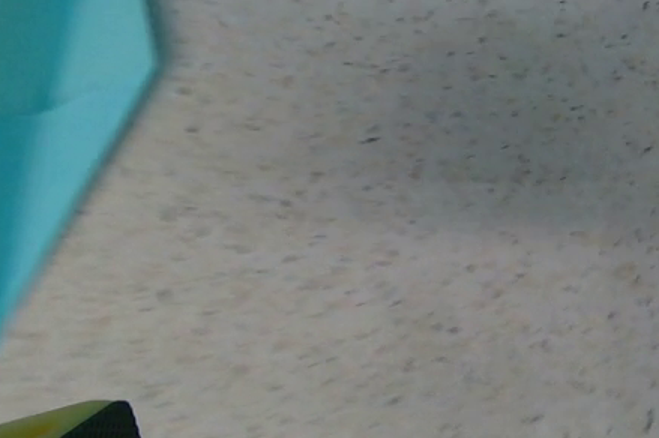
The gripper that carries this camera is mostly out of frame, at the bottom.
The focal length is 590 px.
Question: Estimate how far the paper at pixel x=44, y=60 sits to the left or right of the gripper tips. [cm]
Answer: Left by 15.4 centimeters.

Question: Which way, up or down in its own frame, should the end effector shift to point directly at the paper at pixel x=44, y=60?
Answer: Up.

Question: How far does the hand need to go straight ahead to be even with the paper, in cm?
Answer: 17.5 centimeters.

